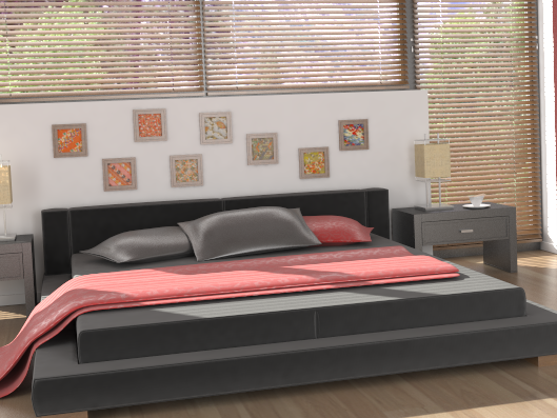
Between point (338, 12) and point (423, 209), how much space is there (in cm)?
147

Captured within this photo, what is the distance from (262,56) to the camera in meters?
6.19

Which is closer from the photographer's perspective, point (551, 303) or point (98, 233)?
point (551, 303)

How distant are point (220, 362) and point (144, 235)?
1.79 m

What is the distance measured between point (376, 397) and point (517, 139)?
3678 millimetres

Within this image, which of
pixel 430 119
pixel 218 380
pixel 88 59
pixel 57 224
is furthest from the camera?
pixel 430 119

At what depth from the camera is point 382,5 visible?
6.36m

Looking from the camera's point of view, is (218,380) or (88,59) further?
(88,59)

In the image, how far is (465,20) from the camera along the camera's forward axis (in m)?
6.50

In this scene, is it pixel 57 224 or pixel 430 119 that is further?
pixel 430 119

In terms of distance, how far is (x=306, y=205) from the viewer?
19.3ft

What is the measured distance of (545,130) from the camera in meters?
6.67

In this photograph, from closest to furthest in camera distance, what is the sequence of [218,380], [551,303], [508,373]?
[218,380]
[508,373]
[551,303]

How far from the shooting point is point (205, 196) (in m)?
5.92

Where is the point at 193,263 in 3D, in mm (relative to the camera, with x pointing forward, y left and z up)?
(4983, 450, -288)

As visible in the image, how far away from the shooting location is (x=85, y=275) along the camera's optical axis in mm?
4622

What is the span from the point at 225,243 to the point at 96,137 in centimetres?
121

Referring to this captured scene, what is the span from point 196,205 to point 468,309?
2288 mm

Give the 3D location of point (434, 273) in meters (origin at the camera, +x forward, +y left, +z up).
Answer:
(4.21, -0.71, -0.29)

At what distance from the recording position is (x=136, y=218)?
5647mm

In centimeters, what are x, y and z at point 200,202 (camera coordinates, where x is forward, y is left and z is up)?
(573, 47, 4)

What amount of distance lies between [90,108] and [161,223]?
2.70 feet

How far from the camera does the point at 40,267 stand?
573 cm
